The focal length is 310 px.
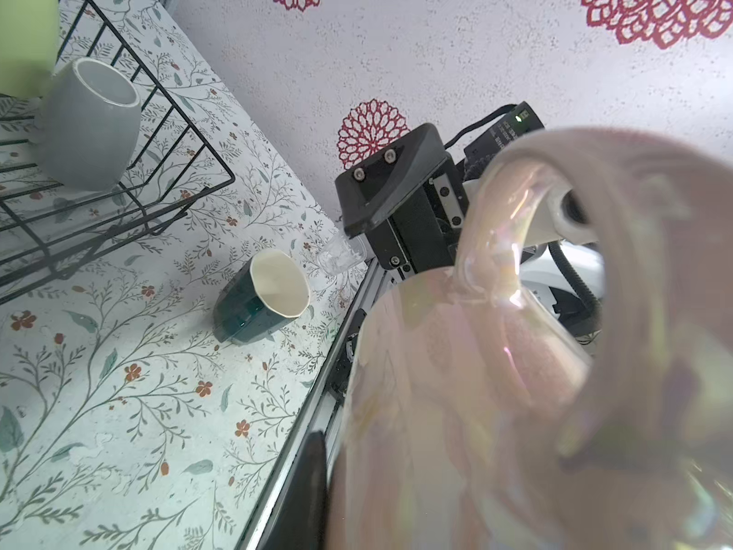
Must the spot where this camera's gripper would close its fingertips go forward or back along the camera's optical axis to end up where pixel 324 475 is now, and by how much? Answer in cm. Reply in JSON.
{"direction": "back", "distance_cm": 2.4}

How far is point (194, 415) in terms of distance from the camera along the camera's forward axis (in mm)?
318

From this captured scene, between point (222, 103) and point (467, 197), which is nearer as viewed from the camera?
point (467, 197)

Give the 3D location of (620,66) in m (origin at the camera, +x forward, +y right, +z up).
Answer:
(0.544, 0.417, 0.323)

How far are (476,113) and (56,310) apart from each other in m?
0.697

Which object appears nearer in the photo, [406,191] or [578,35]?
[406,191]

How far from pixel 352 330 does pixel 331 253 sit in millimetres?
150

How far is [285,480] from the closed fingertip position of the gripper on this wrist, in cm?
33.5

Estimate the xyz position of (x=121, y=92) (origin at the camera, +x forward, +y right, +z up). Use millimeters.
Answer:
(278, -237, 165)

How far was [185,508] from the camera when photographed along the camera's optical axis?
278mm

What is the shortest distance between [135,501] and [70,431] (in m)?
0.079

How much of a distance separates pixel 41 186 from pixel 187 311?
0.625 feet

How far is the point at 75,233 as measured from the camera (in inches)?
11.75

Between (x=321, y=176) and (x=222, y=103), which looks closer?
(x=222, y=103)

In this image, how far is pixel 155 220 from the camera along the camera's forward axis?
1.250 ft

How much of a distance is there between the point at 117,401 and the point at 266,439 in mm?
166

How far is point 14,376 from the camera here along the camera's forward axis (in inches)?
8.88

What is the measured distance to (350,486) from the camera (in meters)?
0.068

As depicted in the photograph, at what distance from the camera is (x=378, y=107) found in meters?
0.654

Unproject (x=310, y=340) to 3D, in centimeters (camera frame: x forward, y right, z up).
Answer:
(50.0, -9.5, -10.1)

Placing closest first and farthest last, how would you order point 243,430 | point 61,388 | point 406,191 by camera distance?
1. point 406,191
2. point 61,388
3. point 243,430

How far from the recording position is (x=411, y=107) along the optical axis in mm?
642

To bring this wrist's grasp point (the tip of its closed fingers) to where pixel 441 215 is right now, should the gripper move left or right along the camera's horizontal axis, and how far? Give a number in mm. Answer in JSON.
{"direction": "right", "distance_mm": 58}

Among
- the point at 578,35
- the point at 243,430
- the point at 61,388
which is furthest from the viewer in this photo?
the point at 578,35

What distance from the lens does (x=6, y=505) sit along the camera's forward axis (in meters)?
0.197

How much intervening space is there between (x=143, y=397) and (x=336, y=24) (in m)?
0.677

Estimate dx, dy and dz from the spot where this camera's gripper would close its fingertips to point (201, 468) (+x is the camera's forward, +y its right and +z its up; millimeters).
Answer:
(208, -160, -135)
